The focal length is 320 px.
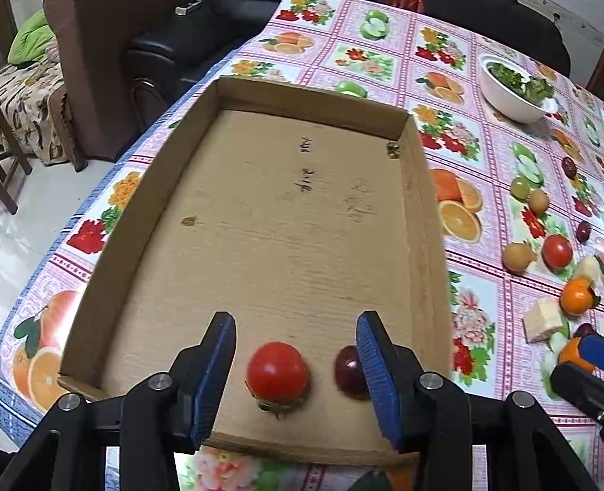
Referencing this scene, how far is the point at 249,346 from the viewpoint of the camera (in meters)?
0.185

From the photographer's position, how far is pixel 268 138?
11.53 inches

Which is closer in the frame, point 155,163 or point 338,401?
point 338,401

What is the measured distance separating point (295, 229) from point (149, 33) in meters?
1.330

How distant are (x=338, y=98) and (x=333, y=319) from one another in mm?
213

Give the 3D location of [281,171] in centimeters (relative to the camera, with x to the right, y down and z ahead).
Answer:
(-1.7, -6.2, 26.9)

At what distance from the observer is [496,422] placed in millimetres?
64

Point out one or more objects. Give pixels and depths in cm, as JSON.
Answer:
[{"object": "cardboard tray", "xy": [416, 186], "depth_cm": 25.5}, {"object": "tomato", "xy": [278, 372], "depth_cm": 15.4}]

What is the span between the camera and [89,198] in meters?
0.243

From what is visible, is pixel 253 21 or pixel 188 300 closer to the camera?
pixel 188 300

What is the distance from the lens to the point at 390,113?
0.969 feet

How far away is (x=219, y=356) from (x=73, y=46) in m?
1.326

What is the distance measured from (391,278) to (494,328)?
3.70 inches

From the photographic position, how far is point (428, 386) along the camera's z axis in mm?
75

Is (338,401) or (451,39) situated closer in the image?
(338,401)

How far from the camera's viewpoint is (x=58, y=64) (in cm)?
120.3

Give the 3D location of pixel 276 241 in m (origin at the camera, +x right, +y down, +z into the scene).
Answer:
(-0.018, -0.003, 0.229)

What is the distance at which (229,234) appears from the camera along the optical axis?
0.228m
